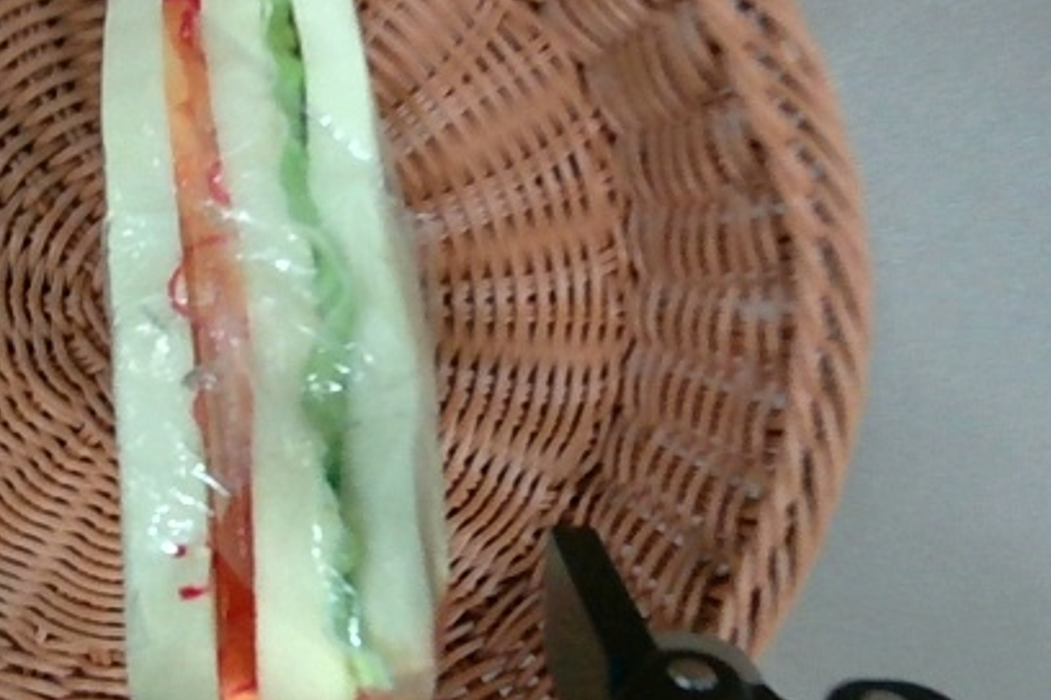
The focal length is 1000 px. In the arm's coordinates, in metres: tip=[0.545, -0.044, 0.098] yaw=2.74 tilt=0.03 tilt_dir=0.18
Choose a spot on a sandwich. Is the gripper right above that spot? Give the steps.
Sandwich: at (266, 371)
Going straight down, the gripper lands at: (327, 549)
Offset right in the image ≈ -0.009 m
Offset up in the image ≈ 0.031 m
Image right, in the arm's axes = (cos(yaw), sin(yaw)) = (cos(2.74), sin(2.74)) = (-0.920, 0.391)
Image up, in the arm's axes = (-sin(yaw), cos(yaw)) = (-0.391, -0.920)
Move = offset right * image right + offset up * image up = -0.009 * (-0.920, 0.391) + 0.031 * (-0.391, -0.920) = (-0.004, -0.032) m
Goal = tip + move = (0.545, -0.044) + (-0.004, -0.032) = (0.541, -0.076) m
Distance to move = sqrt((-0.004)^2 + (-0.032)^2) = 0.032 m
Lined up (within 0.02 m)? 0.032 >= 0.02, so no
